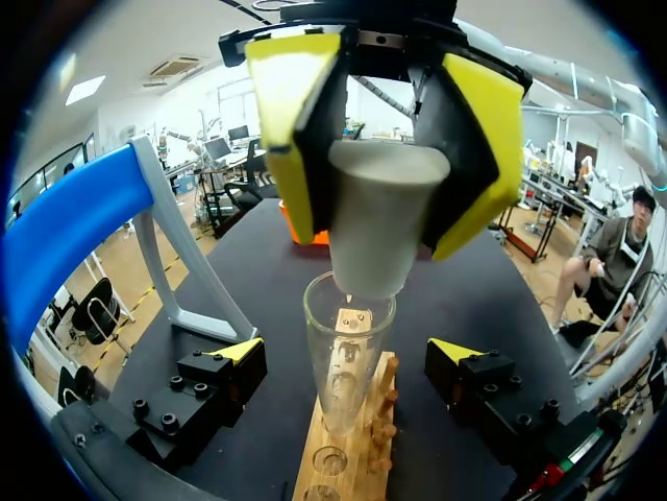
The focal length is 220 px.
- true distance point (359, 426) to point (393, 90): 534.5 cm
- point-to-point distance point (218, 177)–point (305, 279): 253.5 cm
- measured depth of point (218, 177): 220.1 cm
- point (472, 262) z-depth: 40.7 cm
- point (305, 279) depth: 37.3 cm
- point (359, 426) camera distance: 17.3 cm
